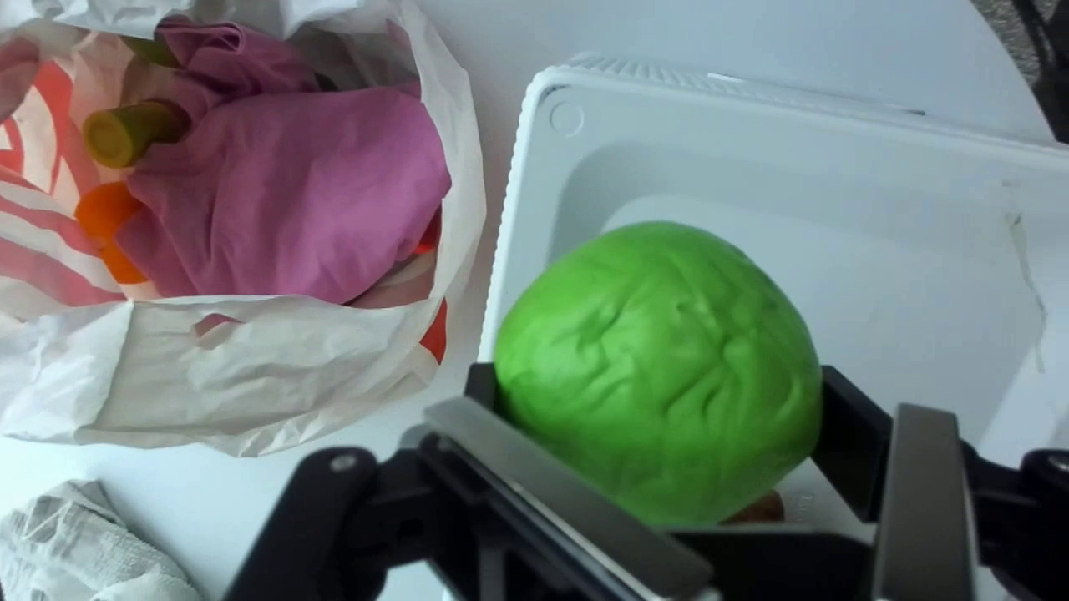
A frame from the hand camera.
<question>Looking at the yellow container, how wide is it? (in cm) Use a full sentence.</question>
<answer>The breadth of the yellow container is about 3.7 cm.</answer>
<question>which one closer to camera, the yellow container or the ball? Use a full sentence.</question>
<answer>Measured from the camera, the closer of the yellow container and the ball is the ball.</answer>
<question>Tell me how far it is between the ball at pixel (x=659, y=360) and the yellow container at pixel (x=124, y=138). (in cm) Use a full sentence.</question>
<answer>The actual distance between the ball and the yellow container is close to 44.1 cm.</answer>
